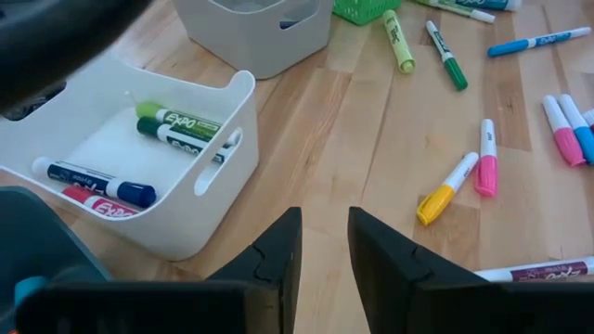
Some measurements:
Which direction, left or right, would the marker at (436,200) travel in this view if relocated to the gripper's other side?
Left

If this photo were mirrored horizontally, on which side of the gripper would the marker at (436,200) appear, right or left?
Left

